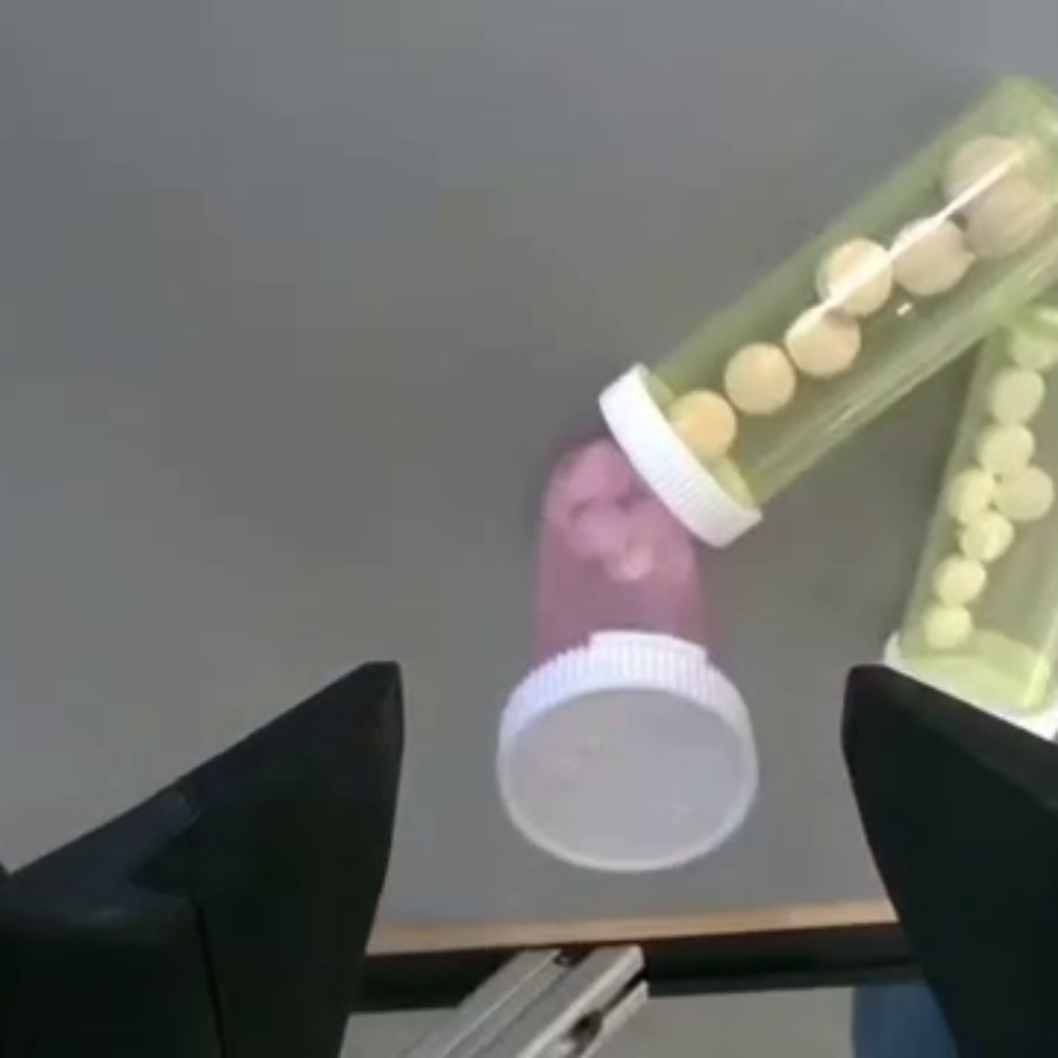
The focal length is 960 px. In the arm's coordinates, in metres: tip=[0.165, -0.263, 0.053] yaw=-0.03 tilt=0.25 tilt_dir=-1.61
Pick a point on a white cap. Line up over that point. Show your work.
White cap: pixel (680, 480)
Going straight down, the gripper lands at: (613, 559)
Gap right in the image ≈ 0.008 m
Gap up in the image ≈ 0.015 m
Image right, in the arm's axes = (cos(yaw), sin(yaw)) = (cos(-0.03), sin(-0.03)) = (1.000, -0.030)
Image up, in the arm's axes = (-sin(yaw), cos(yaw)) = (0.030, 1.000)
Move = gap right × image right + gap up × image up = 0.008 × (1.000, -0.030) + 0.015 × (0.030, 1.000) = (0.008, 0.015) m
Target = tip + move = (0.165, -0.263) + (0.008, 0.015) = (0.173, -0.248) m
Distance to move = √(0.008² + 0.015²) = 0.017 m
Lined up to begin with (within 0.02 m)? 0.017 < 0.02, so yes
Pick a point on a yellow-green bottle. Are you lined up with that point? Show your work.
Yellow-green bottle: pixel (997, 207)
Going straight down, the gripper lands at: (613, 559)
Gap right in the image ≈ 0.046 m
Gap up in the image ≈ 0.045 m
Image right, in the arm's axes = (cos(yaw), sin(yaw)) = (cos(-0.03), sin(-0.03)) = (1.000, -0.030)
Image up, in the arm's axes = (-sin(yaw), cos(yaw)) = (0.030, 1.000)
Move = gap right × image right + gap up × image up = 0.046 × (1.000, -0.030) + 0.045 × (0.030, 1.000) = (0.047, 0.044) m
Target = tip + move = (0.165, -0.263) + (0.047, 0.044) = (0.212, -0.219) m
Distance to move = √(0.047² + 0.044²) = 0.064 m
Lined up (within 0.02 m)? 0.064 ≥ 0.02, so no
